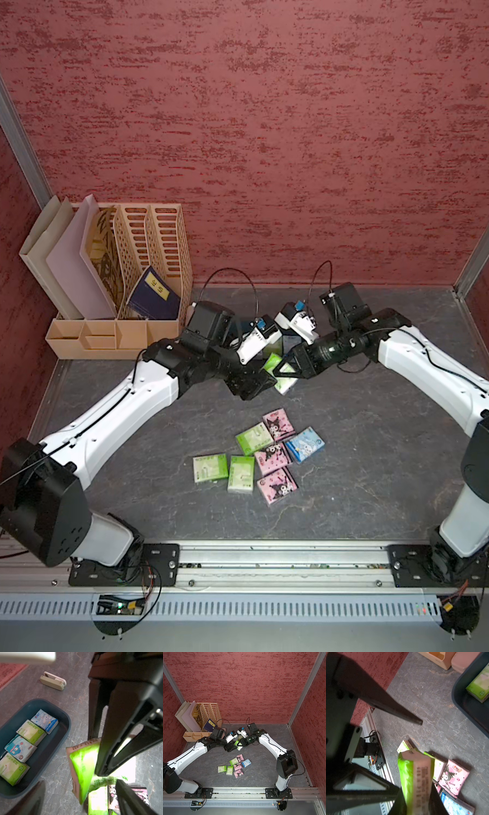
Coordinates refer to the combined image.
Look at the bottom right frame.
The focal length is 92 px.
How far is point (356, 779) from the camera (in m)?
0.116
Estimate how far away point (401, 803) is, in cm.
6.4
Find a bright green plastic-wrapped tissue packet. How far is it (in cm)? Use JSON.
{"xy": [414, 773], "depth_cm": 6.3}
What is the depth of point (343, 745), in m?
0.105
